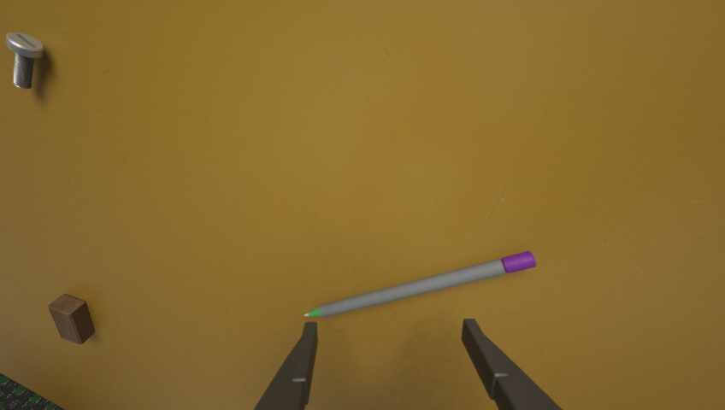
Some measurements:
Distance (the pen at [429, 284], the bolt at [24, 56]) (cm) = 22.7
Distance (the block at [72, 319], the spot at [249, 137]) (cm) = 25.2
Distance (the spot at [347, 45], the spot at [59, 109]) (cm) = 16.2
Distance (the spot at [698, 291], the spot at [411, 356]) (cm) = 16.5
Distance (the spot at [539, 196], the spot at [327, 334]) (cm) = 17.0
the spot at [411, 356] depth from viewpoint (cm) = 21.3
